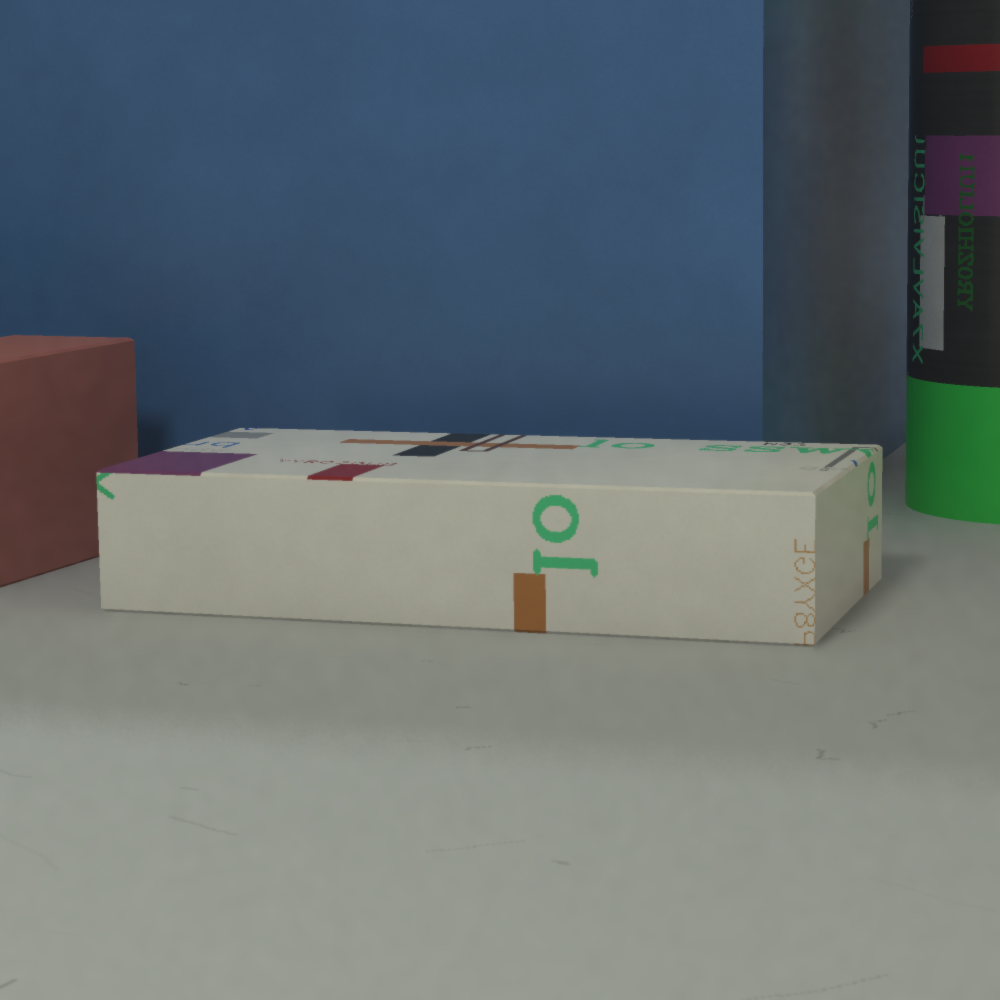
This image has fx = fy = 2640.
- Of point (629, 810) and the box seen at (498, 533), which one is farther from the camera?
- That would be the box seen at (498, 533).
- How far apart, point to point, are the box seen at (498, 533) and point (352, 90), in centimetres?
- Straight line: 18.5 cm.
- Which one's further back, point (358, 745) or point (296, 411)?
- Point (296, 411) is deeper.
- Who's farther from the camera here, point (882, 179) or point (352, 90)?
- Point (882, 179) is farther.
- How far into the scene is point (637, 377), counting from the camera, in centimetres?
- About 73.6 cm.
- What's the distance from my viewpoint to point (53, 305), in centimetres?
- I'd estimate 78.8 cm.
